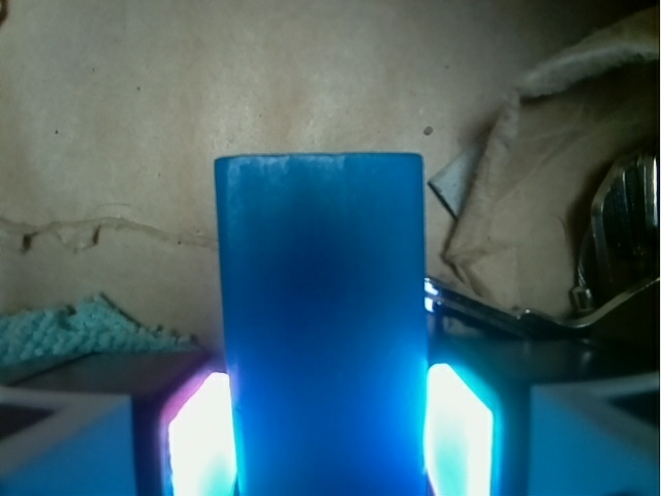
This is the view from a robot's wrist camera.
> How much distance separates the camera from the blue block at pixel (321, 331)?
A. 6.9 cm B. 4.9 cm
B
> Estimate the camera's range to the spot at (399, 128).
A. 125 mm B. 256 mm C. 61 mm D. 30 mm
C
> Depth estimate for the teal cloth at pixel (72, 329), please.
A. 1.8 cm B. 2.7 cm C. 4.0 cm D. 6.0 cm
D
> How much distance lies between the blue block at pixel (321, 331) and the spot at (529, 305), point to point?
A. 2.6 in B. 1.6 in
B
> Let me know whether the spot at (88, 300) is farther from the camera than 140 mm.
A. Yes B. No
B
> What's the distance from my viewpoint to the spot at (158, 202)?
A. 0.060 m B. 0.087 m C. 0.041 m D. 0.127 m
A
